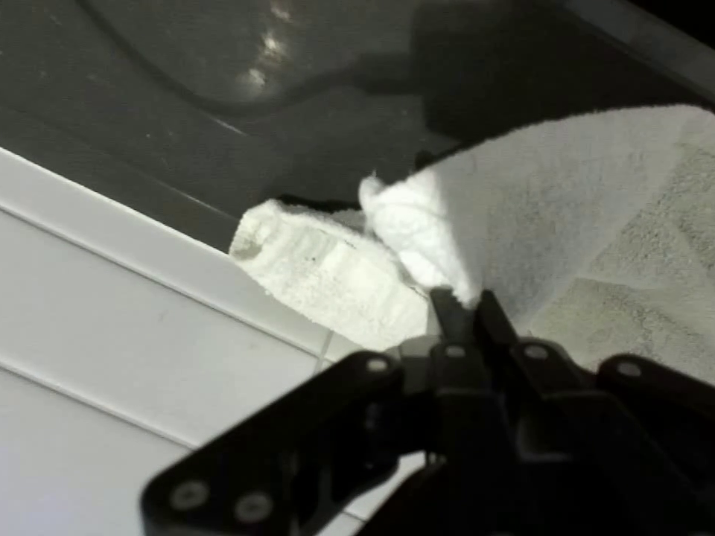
From this vantage point, how far off is the point at (11,79)?
Answer: 27.3 cm
What depth does the camera see the point at (121,269) at?
Answer: 29.6 cm
Distance of the point at (220,196) relative to the point at (11,79)?
Answer: 11.4 cm
I need to know if the point at (340,179) is closer than 60 cm to the camera.
Answer: Yes
Report the depth value at the point at (275,304).
Answer: 31.5 cm
Estimate the distance between the camera and the point at (220,196).
Answer: 29.4 cm
Tell me which of the point at (73,481) and the point at (177,485) sits nearer to the lens.
Answer: The point at (177,485)
Quick check: how far is the point at (121,269) from the point at (275,304)?
Answer: 8.5 cm
